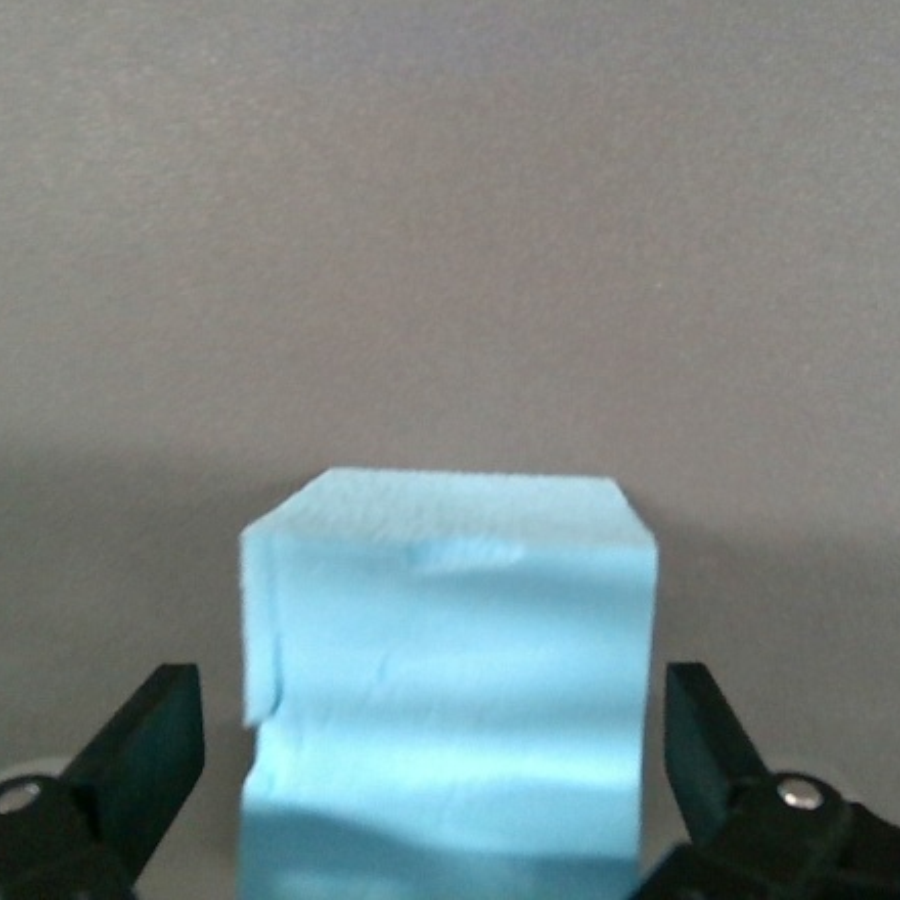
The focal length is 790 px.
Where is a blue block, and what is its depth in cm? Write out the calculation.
Pixel: (448, 624)
Opposite edges: (249, 683), (646, 686)
Size in the image = sqrt((646 - 249)^2 + (686 - 683)^2) = 397 px
Physical size: about 5.8 cm
Depth = focal length * physical size / size in the image = 790 * 5.8 / 397 = 11.5 cm
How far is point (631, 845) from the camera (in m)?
0.12
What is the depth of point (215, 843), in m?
0.17
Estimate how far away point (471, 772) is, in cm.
11.5
